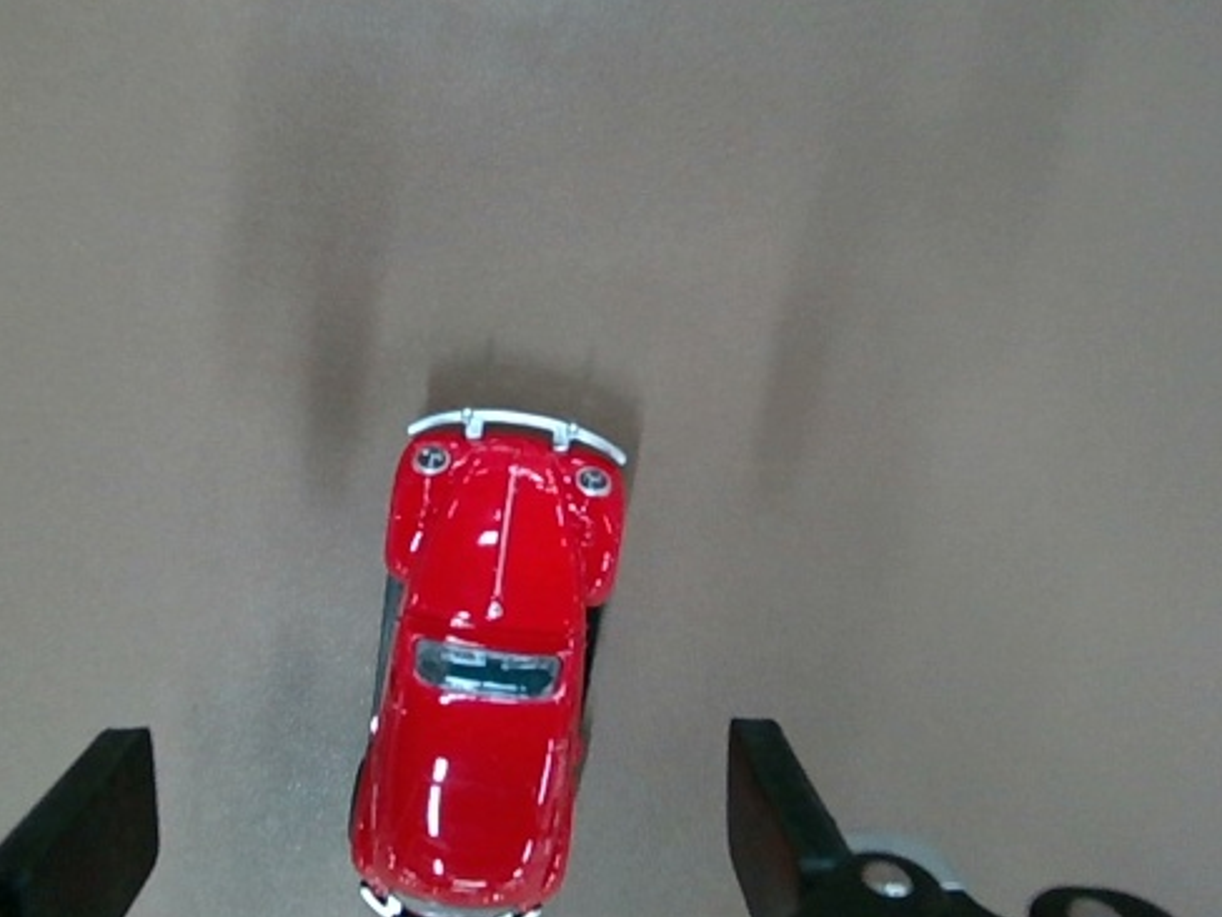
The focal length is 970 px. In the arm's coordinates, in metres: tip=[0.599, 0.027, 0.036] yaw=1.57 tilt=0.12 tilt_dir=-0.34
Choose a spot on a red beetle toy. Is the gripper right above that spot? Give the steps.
Red beetle toy: at (484, 680)
Where the gripper would land: (455, 699)
Gap right in the image ≈ 0.005 m
Gap up in the image ≈ 0.003 m
Image right, in the arm's axes = (cos(yaw), sin(yaw)) = (cos(1.57), sin(1.57)) = (0.001, 1.000)
Image up, in the arm's axes = (-sin(yaw), cos(yaw)) = (-1.000, 0.001)
Move = gap right · image right + gap up · image up = 0.005 · (0.001, 1.000) + 0.003 · (-1.000, 0.001) = (-0.003, 0.005) m
Target = tip + move = (0.599, 0.027) + (-0.003, 0.005) = (0.596, 0.032) m
Distance to move = √((-0.003)² + 0.005²) = 0.006 m
Lined up (within 0.02 m)? 0.006 < 0.02, so yes
